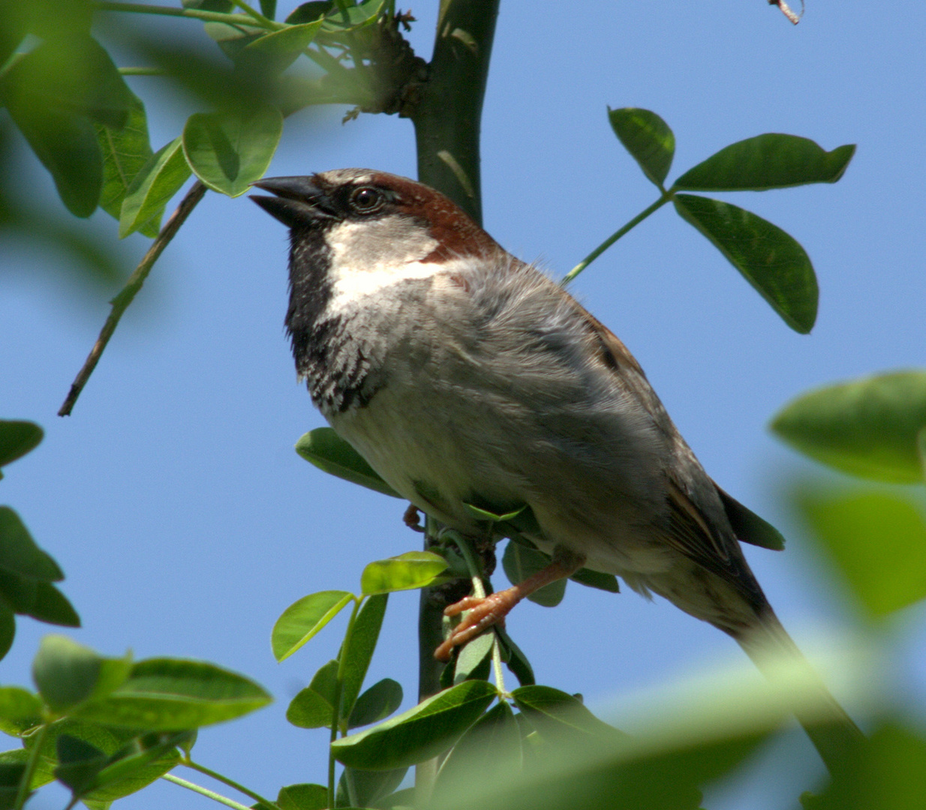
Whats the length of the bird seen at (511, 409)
16.3 cm
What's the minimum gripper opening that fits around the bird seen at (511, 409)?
5.1 cm
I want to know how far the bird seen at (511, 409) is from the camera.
28.8 cm
